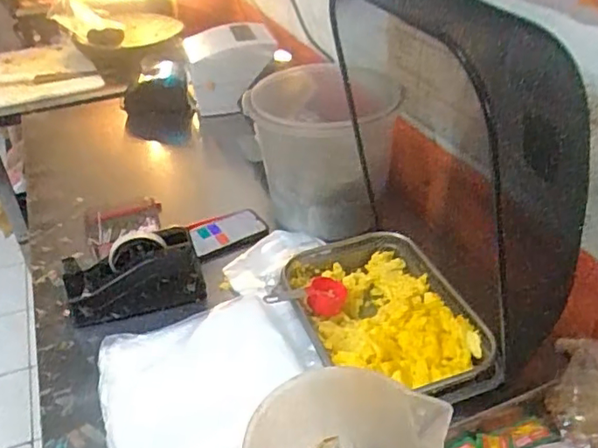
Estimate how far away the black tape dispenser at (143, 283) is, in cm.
85.9
